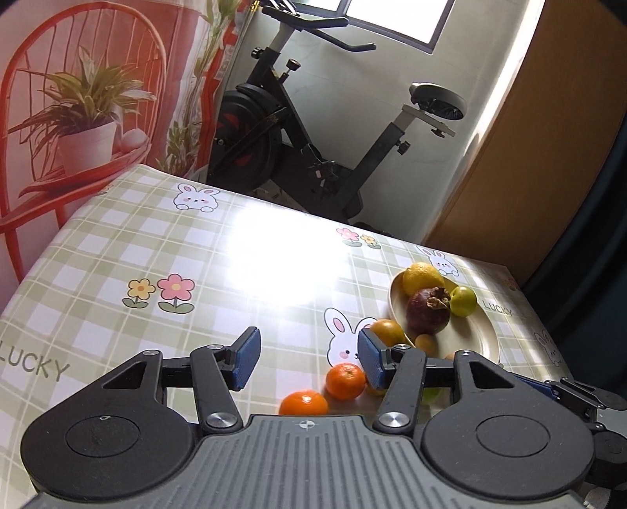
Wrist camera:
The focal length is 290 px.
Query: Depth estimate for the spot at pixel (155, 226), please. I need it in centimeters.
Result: Looks like 35cm.
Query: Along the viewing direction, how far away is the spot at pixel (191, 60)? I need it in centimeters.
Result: I'd say 60cm.
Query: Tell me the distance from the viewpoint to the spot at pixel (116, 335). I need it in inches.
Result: I'd say 9in.
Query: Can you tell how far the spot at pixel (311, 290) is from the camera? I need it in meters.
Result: About 0.36m from the camera.
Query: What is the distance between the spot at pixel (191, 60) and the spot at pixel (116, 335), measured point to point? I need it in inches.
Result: Around 29in, point to point.
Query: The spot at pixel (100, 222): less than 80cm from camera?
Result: yes
